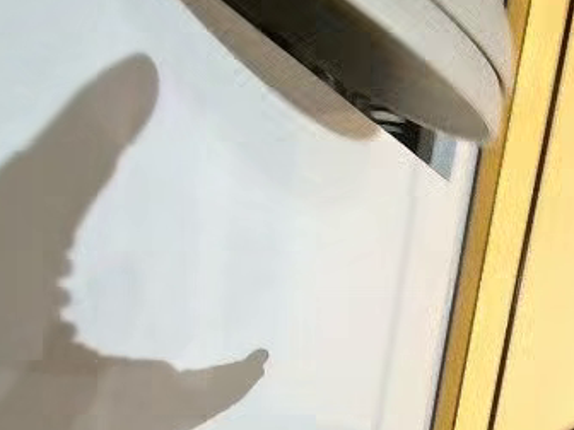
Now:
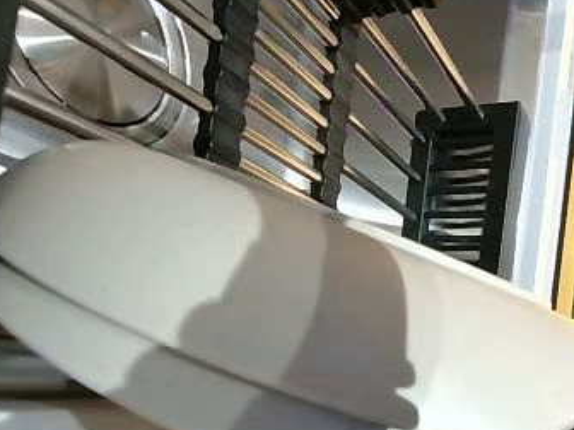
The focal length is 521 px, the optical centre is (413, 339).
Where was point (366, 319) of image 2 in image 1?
out of view
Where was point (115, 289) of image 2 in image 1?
out of view
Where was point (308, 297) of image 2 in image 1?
out of view
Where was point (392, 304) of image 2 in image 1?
out of view
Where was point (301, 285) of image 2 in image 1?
out of view
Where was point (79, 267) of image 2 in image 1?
out of view
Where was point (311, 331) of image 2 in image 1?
out of view
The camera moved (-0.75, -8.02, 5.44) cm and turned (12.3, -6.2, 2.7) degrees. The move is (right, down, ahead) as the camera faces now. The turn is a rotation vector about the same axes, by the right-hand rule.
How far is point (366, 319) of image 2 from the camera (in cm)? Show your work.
Same point in image 1: out of view, so can't triangulate
Depth ≈ 8.9 cm
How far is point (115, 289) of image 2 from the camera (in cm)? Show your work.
Same point in image 1: out of view, so can't triangulate
Depth ≈ 8.1 cm
